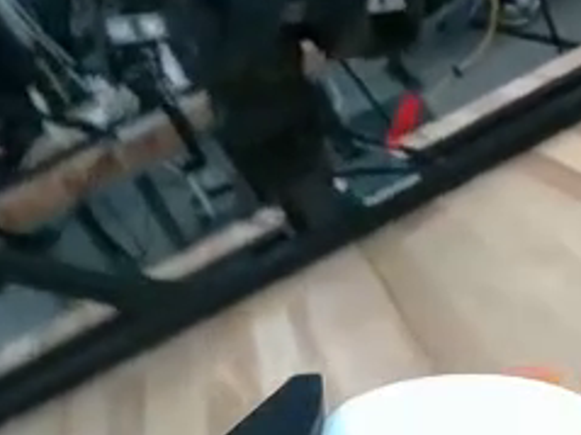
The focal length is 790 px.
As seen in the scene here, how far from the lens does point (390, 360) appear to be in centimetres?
46.5

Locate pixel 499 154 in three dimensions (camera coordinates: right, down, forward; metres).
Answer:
(0.173, -0.052, 0.644)

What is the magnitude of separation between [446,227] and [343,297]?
0.312 feet

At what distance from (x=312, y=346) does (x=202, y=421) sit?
85 millimetres

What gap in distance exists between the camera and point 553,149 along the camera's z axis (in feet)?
2.03

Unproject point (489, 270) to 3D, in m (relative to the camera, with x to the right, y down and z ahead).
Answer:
(0.130, 0.035, 0.502)

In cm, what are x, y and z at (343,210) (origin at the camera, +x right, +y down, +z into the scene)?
(4.5, -0.5, 64.2)

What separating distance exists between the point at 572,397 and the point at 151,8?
37.2 centimetres

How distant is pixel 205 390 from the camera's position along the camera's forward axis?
1.796 ft

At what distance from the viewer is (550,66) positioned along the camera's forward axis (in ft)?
2.54

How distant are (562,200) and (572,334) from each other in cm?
16.0

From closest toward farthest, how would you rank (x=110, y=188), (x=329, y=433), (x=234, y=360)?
(x=329, y=433) < (x=234, y=360) < (x=110, y=188)

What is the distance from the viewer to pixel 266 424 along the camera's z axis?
0.293 feet

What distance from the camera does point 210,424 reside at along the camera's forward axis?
504mm

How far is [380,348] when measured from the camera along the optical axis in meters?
0.48

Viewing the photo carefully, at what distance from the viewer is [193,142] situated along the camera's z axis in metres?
1.60

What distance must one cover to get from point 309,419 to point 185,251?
0.69 metres

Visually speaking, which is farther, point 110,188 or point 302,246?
point 110,188

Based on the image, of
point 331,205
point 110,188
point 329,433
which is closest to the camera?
point 329,433

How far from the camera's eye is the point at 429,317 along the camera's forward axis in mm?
486

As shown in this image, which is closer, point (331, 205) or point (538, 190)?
point (538, 190)

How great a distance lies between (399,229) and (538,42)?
9.563 feet

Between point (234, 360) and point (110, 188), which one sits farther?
point (110, 188)
